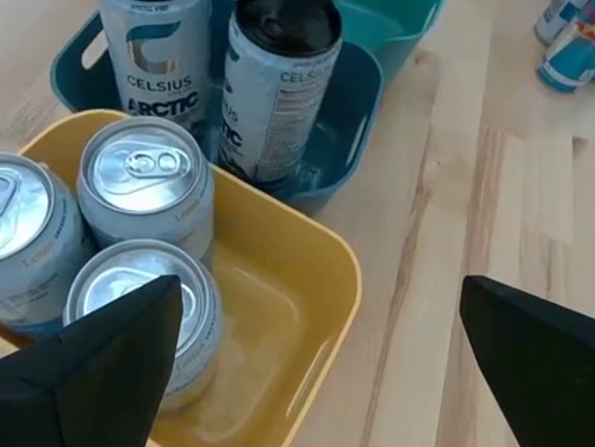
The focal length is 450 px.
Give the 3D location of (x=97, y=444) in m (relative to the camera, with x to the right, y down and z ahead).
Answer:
(-0.031, 0.034, 0.069)

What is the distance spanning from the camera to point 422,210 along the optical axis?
1.229 ft

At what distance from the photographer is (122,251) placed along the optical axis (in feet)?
0.62

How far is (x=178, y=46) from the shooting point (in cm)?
23.8

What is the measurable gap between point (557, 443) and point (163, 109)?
0.26 metres

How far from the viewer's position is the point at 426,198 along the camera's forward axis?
38.1 cm

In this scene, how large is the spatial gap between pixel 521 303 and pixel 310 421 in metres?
0.23

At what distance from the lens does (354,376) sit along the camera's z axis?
0.30m

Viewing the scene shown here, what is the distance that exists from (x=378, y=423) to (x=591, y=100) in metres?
0.41

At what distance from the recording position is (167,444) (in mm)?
262

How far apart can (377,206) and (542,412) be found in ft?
0.95

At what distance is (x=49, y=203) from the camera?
194mm

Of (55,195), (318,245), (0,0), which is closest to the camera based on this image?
(55,195)

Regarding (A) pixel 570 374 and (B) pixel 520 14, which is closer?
(A) pixel 570 374

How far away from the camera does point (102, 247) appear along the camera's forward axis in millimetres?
220

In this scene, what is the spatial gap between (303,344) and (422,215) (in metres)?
0.15

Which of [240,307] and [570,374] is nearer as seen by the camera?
[570,374]

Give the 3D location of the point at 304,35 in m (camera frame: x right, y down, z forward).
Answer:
(0.003, -0.094, 0.225)

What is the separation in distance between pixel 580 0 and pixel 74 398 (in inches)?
22.19

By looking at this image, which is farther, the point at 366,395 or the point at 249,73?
the point at 366,395

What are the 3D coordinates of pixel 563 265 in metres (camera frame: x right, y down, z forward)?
(0.217, 0.034, 0.374)

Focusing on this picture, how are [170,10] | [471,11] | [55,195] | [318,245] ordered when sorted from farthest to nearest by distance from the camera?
1. [471,11]
2. [318,245]
3. [170,10]
4. [55,195]

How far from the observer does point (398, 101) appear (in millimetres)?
428
